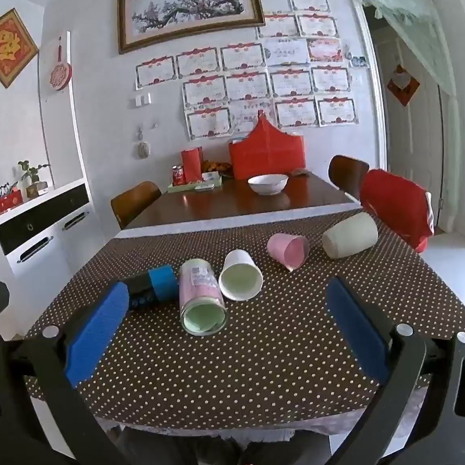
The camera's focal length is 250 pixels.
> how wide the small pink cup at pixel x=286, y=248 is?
about 8.6 cm
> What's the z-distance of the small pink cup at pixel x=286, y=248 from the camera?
about 45.9 cm
